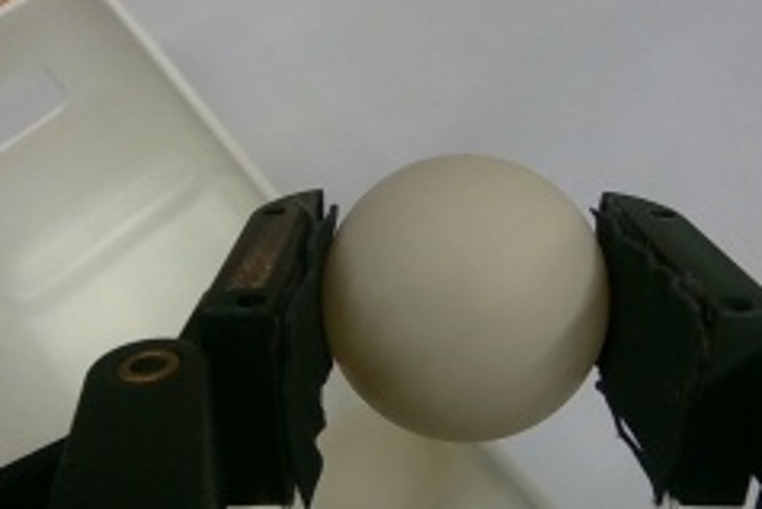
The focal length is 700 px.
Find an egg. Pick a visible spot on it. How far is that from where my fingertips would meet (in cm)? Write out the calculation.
Where the fingertips would meet: at (456, 274), depth ≈ 11.4 cm
Egg: at (465, 283), depth ≈ 8.7 cm
Forward = object depth − fingertip depth = 8.7 − 11.4 = -2.7 cm
Right of the fingertips ≈ -0.1 cm
Down from the fingertips ≈ -0.1 cm
Total distance = √(forward² + right² + down²) = √((-2.7)² + (-0.1)² + (-0.1)²) = 2.7 cm
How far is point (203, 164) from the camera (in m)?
0.283
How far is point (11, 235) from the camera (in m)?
0.259
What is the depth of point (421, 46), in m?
0.305
